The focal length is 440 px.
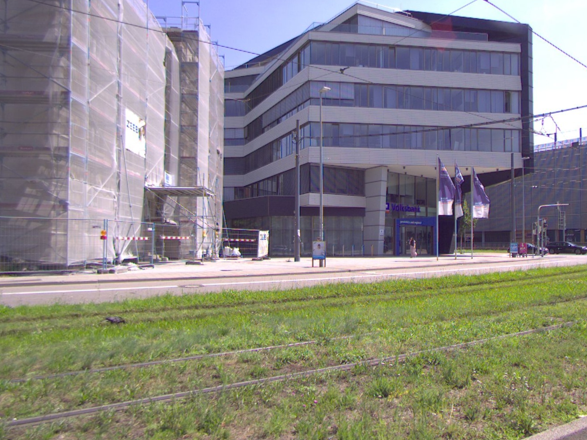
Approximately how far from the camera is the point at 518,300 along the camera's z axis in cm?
940

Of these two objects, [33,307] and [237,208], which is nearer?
[33,307]

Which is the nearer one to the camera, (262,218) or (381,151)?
(381,151)

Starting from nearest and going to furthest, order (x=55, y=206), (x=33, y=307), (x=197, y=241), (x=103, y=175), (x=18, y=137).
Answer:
(x=33, y=307) < (x=55, y=206) < (x=18, y=137) < (x=103, y=175) < (x=197, y=241)

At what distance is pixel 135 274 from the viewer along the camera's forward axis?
16.1 m

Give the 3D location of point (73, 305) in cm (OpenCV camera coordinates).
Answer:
(-447, 169, 957)

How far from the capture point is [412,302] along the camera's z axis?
889 centimetres

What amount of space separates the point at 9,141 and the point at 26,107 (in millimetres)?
1495

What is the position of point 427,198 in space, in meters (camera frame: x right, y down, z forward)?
(15.81, -2.46, 49.87)

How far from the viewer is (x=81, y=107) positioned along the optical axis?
18.3 metres

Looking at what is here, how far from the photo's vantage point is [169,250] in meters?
30.8

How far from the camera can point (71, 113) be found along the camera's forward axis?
68.0 ft

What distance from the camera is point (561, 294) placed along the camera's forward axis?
10.3 meters

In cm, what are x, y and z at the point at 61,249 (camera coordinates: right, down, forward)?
(-834, 105, 1705)

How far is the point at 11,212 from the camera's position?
1889 centimetres

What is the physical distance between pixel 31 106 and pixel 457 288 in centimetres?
1781

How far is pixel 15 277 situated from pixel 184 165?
18110mm

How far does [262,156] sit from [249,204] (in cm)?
842

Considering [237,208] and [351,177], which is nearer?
[351,177]

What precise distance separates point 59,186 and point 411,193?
36.6 metres

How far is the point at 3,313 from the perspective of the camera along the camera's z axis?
28.1ft

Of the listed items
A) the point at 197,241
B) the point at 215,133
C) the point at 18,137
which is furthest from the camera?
the point at 215,133

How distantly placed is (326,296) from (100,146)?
1748 cm
